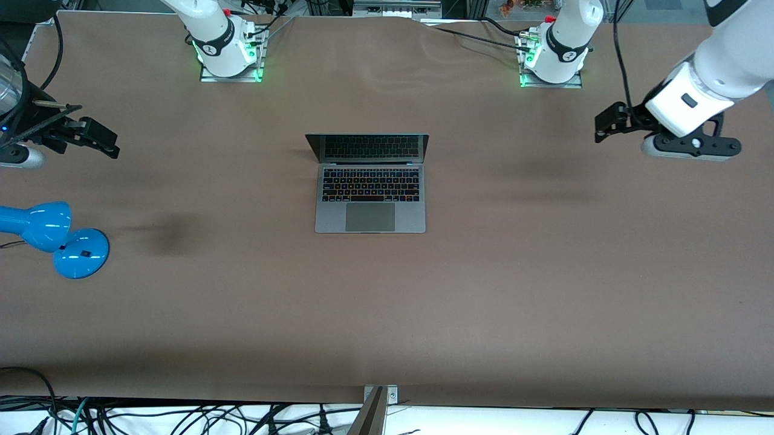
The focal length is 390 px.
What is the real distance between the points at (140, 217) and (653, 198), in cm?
145.3
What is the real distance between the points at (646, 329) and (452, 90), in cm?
85.9
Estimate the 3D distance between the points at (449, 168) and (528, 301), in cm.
42.7
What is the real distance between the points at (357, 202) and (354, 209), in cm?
2.2
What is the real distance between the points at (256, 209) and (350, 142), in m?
0.328
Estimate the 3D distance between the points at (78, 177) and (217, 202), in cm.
42.0
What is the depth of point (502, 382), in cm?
97.0
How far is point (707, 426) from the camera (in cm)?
95.0
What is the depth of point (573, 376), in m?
0.973
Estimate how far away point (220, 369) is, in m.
0.979
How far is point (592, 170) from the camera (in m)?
1.153
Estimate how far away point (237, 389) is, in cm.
96.2
